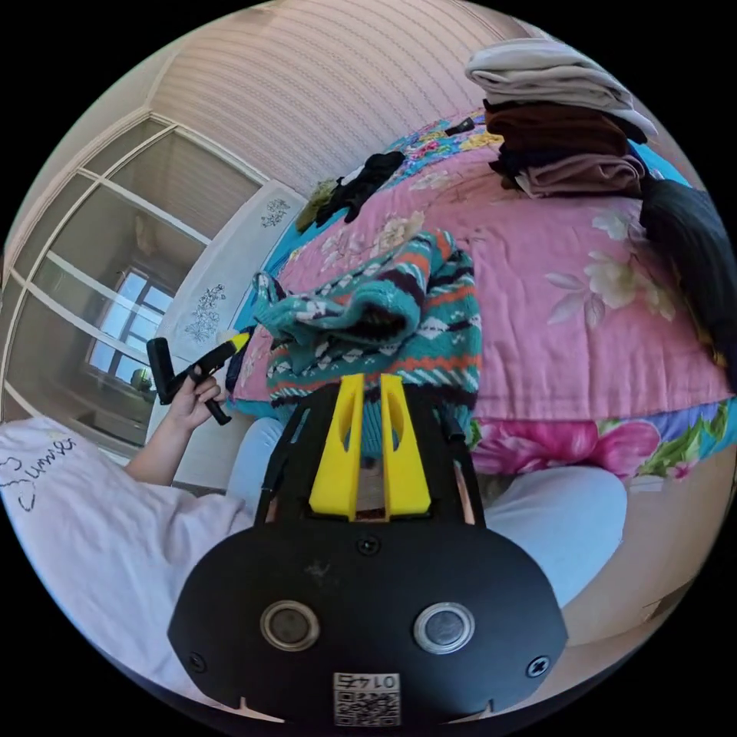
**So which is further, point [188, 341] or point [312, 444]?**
Point [188, 341] is deeper.

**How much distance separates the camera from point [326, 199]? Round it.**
39 inches from the camera.

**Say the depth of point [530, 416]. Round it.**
The camera is 7 inches from point [530, 416].

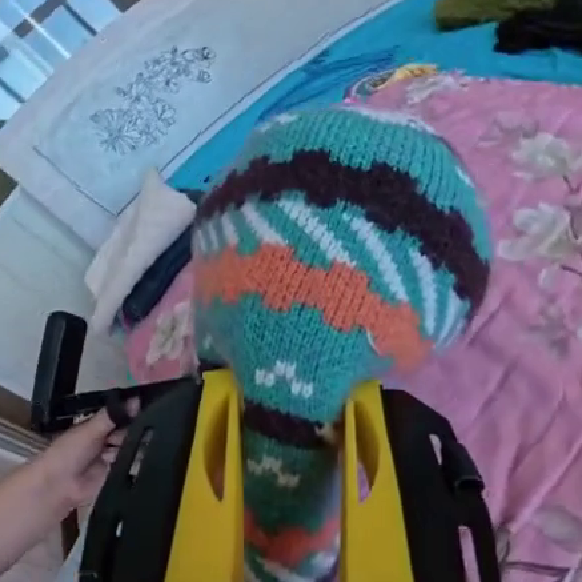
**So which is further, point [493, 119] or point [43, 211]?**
Point [43, 211] is deeper.

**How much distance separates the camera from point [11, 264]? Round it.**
40 inches from the camera.

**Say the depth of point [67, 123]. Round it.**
The camera is 34 inches from point [67, 123].

